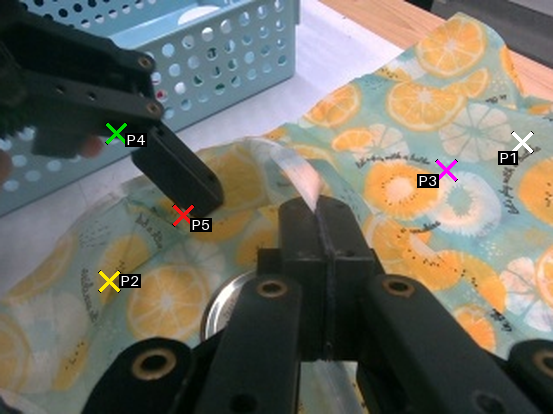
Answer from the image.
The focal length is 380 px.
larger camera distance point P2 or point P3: point P3
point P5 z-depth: 22.7 centimeters
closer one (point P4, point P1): point P4
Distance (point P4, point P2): 9.9 centimeters
